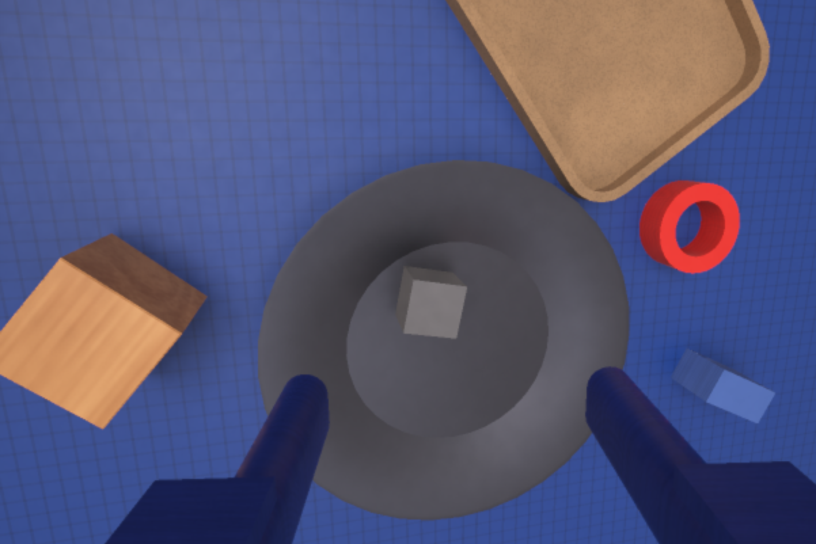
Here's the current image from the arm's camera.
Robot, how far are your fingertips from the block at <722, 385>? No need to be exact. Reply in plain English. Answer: It measures 219 millimetres.
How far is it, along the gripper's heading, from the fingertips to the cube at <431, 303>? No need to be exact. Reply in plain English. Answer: About 97 millimetres along the axis.
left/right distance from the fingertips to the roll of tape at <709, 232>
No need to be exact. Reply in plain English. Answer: Should be 159 millimetres right.
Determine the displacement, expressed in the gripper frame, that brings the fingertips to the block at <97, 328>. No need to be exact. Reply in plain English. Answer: The block at <97, 328> is 136 millimetres left, 6 millimetres up and 51 millimetres forward.
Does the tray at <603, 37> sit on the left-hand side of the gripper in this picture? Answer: No
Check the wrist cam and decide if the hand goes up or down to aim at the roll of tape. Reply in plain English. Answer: Move the hand up.
